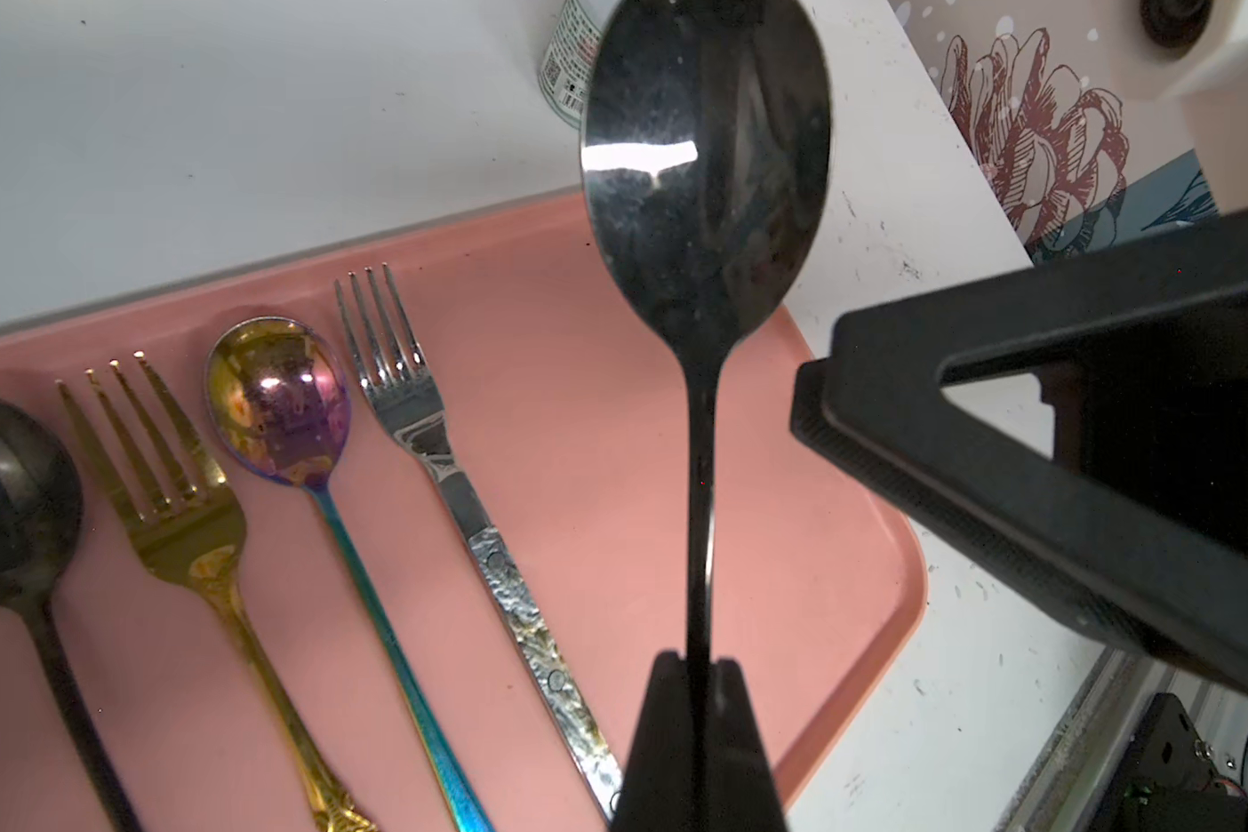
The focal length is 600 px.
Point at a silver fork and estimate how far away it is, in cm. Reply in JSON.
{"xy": [395, 379], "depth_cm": 23.7}
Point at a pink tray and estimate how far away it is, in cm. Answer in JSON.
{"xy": [572, 437], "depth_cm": 26.7}
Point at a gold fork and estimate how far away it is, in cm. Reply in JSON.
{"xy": [188, 534], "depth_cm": 18.9}
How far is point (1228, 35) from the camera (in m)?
0.10
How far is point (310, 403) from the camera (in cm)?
20.7
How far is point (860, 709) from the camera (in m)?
0.29
